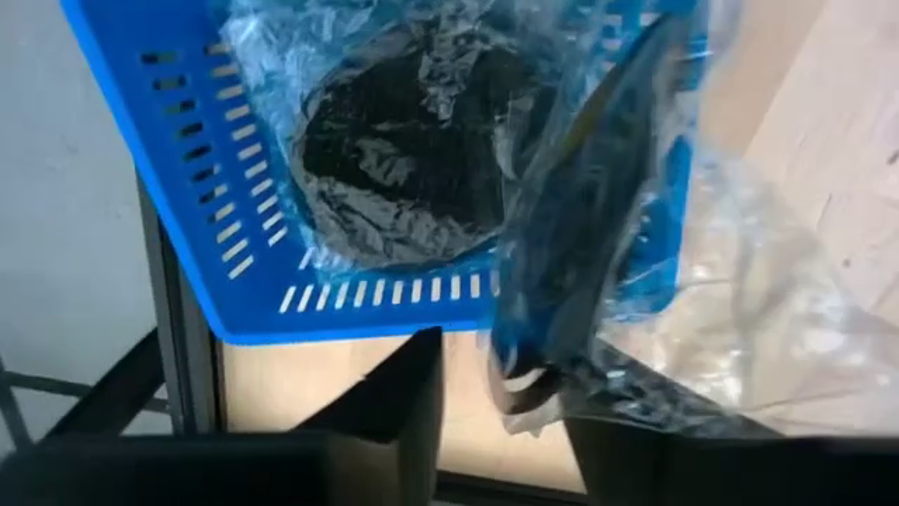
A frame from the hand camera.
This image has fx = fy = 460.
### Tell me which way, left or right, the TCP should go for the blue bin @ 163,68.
left

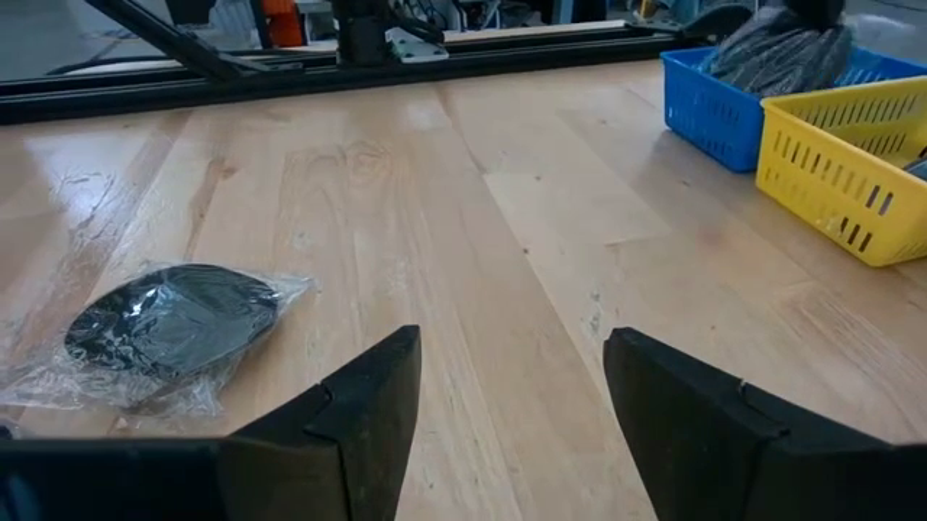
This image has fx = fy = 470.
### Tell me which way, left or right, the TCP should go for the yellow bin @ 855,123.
right

